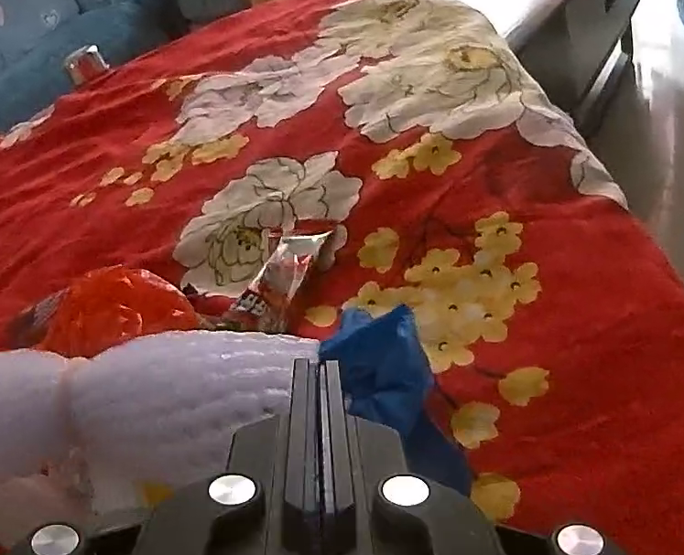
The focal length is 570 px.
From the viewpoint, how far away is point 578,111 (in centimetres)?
98.9

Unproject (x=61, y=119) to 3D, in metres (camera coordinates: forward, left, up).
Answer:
(0.614, 0.346, 0.193)

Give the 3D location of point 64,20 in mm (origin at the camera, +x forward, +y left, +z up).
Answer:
(2200, 1294, 1191)

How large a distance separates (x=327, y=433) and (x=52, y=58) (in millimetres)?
2124

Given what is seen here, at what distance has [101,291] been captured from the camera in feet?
0.69

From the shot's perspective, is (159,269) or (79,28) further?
(79,28)

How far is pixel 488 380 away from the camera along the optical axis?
0.19 metres

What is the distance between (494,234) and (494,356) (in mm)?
60

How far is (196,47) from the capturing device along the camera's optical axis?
0.61 meters

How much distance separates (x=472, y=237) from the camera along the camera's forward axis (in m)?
0.24

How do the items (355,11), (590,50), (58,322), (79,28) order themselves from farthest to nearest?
(79,28), (590,50), (355,11), (58,322)

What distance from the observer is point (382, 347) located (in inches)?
7.22

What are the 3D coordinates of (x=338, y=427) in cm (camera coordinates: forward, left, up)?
(10.1, 0.1, -2.8)

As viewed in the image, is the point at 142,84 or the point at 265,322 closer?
the point at 265,322

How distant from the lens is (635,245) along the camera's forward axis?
0.21 metres

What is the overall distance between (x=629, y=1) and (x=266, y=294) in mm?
1333

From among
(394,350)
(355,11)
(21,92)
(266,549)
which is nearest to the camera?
(266,549)

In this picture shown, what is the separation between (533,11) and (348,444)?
83.1 centimetres

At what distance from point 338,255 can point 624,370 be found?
0.469 feet

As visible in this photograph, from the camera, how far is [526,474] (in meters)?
0.16

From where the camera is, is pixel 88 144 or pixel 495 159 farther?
pixel 88 144

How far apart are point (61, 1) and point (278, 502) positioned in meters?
2.83

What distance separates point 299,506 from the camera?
3.19 inches
